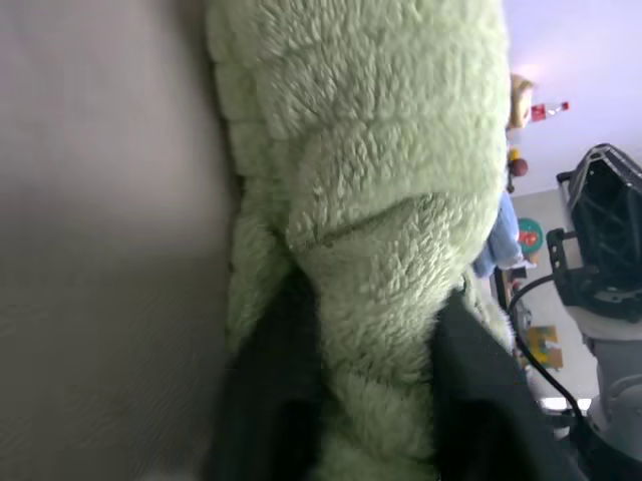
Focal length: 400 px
- How far back from the lens is pixel [191, 116]?
(1) 79 mm (2) 54 mm
- 1
- How far back from the lens is pixel [385, 20]?
(1) 135 mm (2) 62 mm
- 2
- How far back from the lens is pixel [499, 81]?
(1) 133 mm (2) 67 mm
- 2
- How far back from the lens is pixel [116, 165]?
(1) 44 mm (2) 19 mm (3) 29 mm (4) 65 mm
- 4
- How far back from the lens is pixel [245, 357]?
(1) 27 mm (2) 63 mm (3) 41 mm
- 2
- How far back from the lens is pixel [266, 200]?
(1) 58 mm (2) 175 mm (3) 121 mm (4) 84 mm
- 4
- Quick one: depth of pixel [310, 195]?
(1) 119 mm (2) 67 mm
- 2
